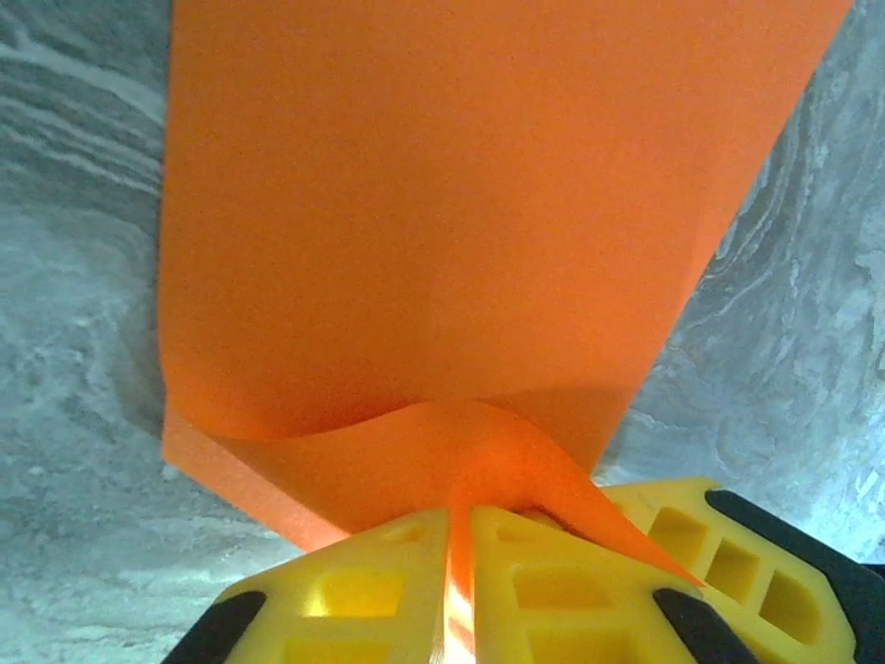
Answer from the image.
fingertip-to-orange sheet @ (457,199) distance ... 56 mm.
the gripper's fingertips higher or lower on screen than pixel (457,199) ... Lower.
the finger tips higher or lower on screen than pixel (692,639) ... Higher.
